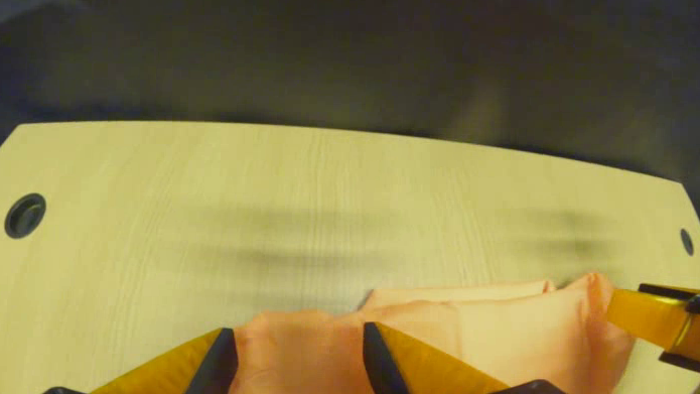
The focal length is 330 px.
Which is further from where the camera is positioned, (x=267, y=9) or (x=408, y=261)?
(x=408, y=261)

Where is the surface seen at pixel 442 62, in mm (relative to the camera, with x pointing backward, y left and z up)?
(-258, -87, 134)

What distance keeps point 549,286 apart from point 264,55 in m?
0.36

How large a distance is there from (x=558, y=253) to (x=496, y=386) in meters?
0.27

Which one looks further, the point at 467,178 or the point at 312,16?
the point at 467,178

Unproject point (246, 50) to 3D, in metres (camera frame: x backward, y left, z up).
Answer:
(-0.240, 0.085, 0.143)

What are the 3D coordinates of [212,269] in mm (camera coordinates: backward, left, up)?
(-240, 111, -69)

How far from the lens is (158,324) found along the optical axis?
0.654 feet

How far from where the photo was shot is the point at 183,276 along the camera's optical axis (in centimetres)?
23.1

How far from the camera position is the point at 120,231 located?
246mm

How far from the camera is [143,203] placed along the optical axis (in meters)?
0.27

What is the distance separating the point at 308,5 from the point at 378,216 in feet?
0.71

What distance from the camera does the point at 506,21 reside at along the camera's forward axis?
214mm

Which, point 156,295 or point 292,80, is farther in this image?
point 292,80

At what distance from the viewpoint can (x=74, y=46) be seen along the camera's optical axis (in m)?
0.20

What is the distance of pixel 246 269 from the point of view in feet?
0.81

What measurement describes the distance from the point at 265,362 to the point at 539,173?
1.275ft

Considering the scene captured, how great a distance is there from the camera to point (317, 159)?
0.34 meters

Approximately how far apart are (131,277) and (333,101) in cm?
26.2

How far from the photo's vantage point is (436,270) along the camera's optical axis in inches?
10.50

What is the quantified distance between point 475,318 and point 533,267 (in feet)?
0.33
